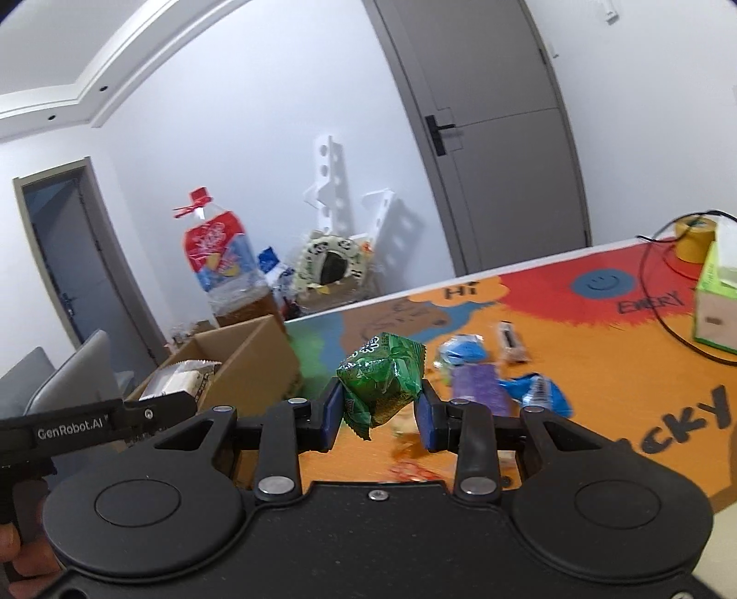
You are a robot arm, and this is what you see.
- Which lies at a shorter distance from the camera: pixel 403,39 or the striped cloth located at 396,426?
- not in view
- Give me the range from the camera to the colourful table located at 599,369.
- approx. 0.27 m
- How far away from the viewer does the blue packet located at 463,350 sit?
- approx. 0.34 m
